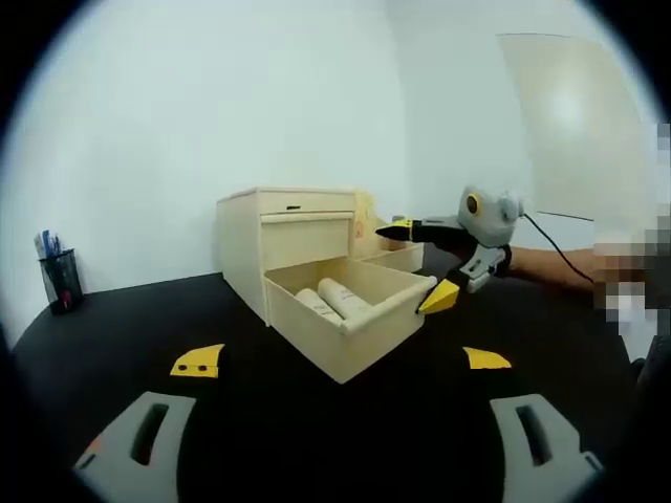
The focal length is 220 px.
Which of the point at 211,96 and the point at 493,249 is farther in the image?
the point at 211,96

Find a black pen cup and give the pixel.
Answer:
(61, 277)

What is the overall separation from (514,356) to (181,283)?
19.97 inches

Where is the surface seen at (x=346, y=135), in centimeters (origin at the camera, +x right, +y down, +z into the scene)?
(2.0, -35.0, 60.2)

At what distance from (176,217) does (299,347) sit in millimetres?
362

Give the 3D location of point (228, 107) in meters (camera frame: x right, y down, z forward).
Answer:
(-0.245, -0.317, 0.363)

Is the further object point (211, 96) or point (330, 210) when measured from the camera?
point (211, 96)

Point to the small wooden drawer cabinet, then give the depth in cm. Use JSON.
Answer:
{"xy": [287, 246], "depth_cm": 23.1}

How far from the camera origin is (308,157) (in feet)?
1.742

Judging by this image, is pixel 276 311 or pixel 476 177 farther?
pixel 476 177

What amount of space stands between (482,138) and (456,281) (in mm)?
713

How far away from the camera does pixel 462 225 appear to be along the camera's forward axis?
0.266m

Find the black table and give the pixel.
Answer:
(126, 325)

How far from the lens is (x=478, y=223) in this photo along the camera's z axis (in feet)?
0.753

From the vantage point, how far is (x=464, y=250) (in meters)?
0.280

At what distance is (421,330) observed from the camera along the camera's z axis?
0.700ft

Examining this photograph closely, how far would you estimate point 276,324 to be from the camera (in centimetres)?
21.5

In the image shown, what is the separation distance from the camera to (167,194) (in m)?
0.323

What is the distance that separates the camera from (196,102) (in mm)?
311

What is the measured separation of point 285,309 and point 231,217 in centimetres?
16.6
